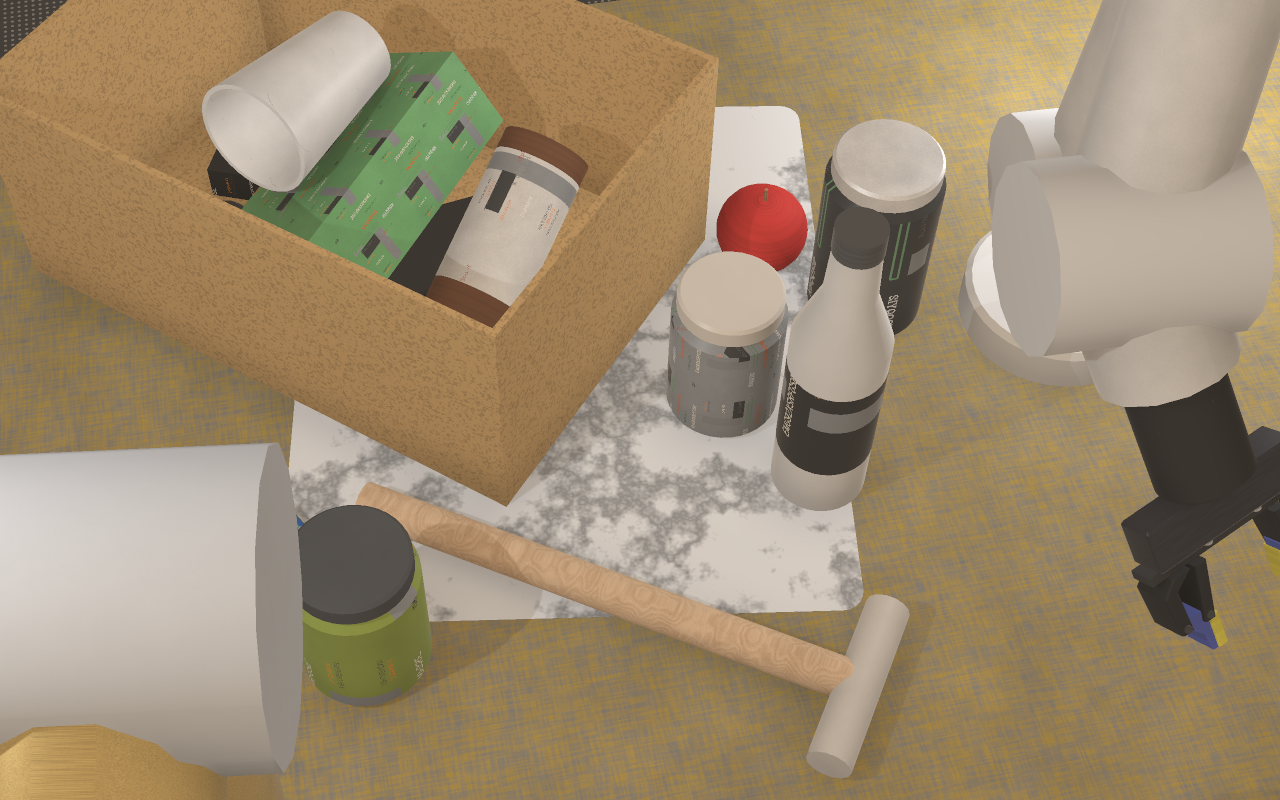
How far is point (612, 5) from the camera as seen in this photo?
140.0 cm

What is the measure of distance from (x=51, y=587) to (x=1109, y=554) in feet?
2.499

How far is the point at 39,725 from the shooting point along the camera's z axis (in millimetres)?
504

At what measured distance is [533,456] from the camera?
1.125m

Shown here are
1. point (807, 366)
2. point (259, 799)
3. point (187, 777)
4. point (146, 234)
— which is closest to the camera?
point (187, 777)

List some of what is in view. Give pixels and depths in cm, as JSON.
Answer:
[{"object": "bottle", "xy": [836, 371], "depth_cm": 101.0}, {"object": "jar", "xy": [362, 606], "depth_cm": 95.1}]

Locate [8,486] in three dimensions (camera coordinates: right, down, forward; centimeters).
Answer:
(-18.3, 2.5, 51.8)

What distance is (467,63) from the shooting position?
1.244 metres

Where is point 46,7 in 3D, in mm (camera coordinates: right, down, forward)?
(-799, -528, 2408)

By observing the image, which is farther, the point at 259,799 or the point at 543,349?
the point at 543,349

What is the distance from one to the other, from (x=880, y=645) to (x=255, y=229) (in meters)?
0.434

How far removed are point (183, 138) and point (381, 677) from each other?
1.607ft

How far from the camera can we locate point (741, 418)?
113.3 cm

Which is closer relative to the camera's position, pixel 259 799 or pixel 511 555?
pixel 259 799

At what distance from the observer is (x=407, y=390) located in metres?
1.077

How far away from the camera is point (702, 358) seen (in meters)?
1.088

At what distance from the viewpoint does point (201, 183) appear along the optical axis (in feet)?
4.176

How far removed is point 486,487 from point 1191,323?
0.449m
